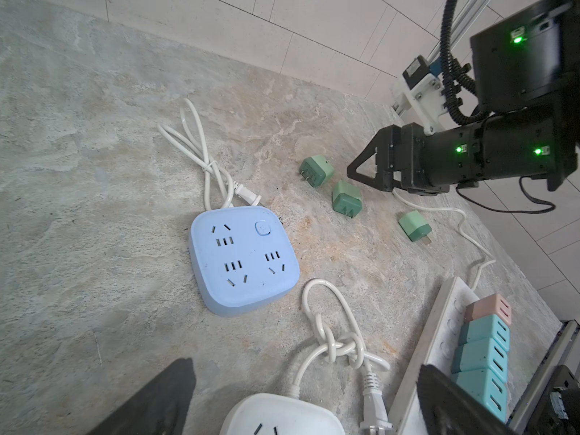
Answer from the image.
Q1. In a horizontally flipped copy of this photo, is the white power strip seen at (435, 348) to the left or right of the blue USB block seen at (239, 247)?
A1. Left

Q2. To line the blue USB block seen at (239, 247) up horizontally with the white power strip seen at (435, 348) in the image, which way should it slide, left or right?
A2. Right

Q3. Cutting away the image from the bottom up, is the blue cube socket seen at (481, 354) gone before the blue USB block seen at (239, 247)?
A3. Yes

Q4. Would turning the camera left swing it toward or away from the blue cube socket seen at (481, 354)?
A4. Away from

